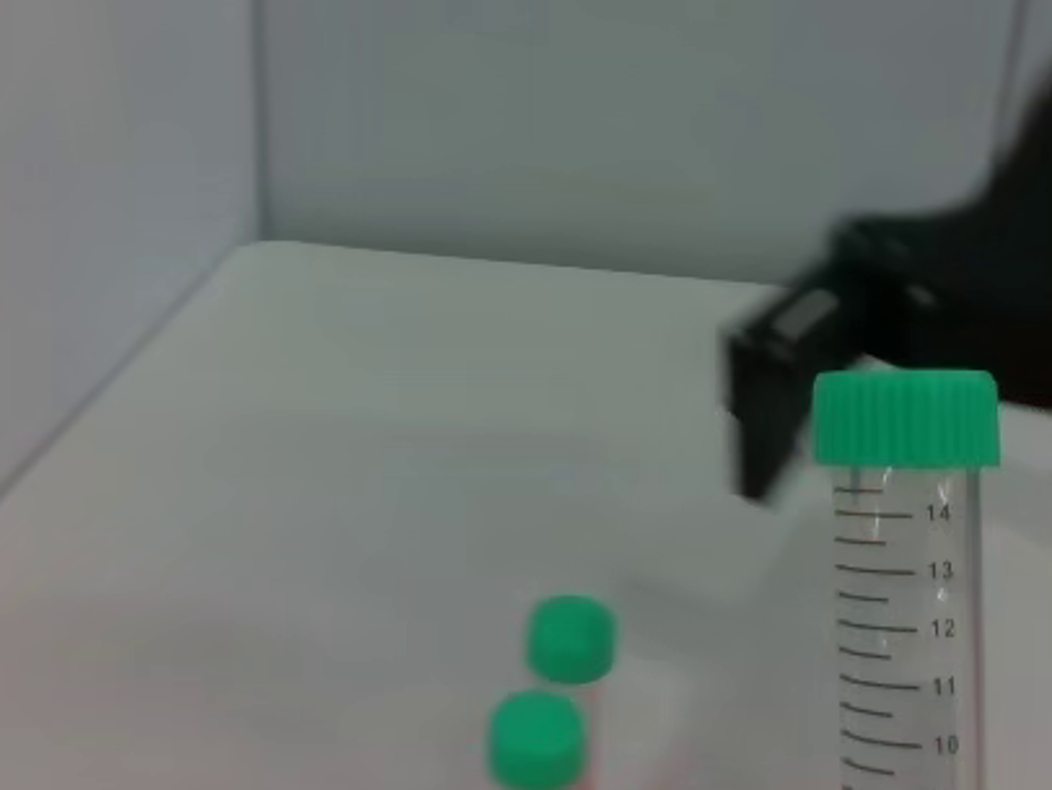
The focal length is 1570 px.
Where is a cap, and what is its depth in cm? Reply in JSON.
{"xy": [568, 630], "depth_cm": 36.1}
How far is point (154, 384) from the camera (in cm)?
69.5
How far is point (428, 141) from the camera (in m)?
0.827
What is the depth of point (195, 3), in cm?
73.0
